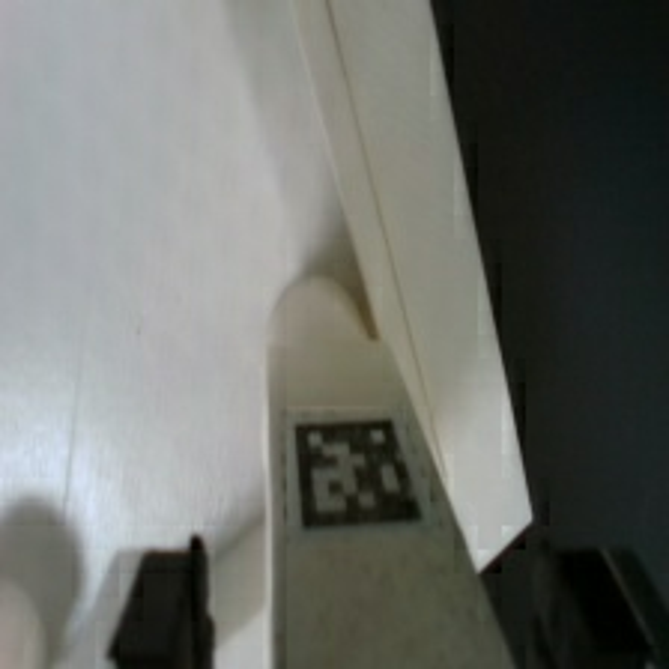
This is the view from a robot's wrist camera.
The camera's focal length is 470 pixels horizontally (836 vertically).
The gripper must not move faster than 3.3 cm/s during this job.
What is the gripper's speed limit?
The gripper's speed limit is 3.3 cm/s.
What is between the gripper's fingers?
A pale piece with a rounded end
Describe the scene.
A pale, round-ended piece with a square black-and-white marker sits between two dark gripper fingers. A long white piece with a thin line along it lies beside it, on the right. The surface to the left is pale and glossy, and the area at the far right is very dark.
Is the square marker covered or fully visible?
The square marker is fully visible.
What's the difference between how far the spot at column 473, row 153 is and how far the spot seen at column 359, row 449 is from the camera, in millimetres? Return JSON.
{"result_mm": 55}
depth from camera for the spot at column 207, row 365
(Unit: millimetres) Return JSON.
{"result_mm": 139}
